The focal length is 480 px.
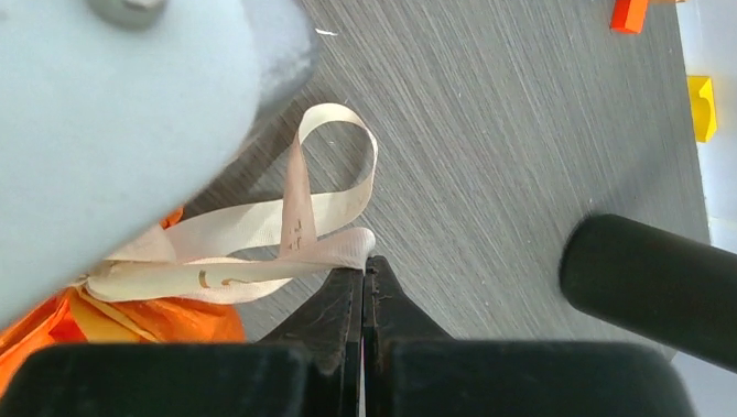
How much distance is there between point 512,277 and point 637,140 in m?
0.200

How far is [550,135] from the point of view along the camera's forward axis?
1.260 feet

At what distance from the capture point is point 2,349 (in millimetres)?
162

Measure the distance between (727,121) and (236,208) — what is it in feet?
1.828

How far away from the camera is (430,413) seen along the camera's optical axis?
0.031m

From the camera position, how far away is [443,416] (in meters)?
0.031

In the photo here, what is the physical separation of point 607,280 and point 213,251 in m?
0.331

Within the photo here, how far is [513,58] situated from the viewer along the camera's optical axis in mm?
337

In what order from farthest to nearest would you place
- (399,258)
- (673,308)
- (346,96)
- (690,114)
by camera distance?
(690,114)
(673,308)
(399,258)
(346,96)

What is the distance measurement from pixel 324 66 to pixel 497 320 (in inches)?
10.50

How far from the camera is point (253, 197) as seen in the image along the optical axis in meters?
0.254

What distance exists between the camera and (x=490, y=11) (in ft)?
1.027

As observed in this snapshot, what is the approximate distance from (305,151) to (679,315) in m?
0.314

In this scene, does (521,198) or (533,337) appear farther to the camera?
(533,337)

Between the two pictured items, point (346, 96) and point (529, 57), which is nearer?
point (346, 96)

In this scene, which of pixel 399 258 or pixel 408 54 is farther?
pixel 399 258

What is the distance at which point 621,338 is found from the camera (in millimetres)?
561

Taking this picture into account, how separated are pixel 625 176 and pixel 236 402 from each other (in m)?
0.511

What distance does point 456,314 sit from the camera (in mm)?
375

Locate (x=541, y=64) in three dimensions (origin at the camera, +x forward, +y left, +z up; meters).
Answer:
(0.355, -0.130, 0.109)

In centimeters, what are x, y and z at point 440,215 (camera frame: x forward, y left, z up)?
(33.6, -5.1, -0.5)

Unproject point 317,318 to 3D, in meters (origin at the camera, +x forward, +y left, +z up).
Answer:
(0.088, 0.009, -0.020)

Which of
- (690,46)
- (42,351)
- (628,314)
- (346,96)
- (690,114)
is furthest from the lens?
(690,114)
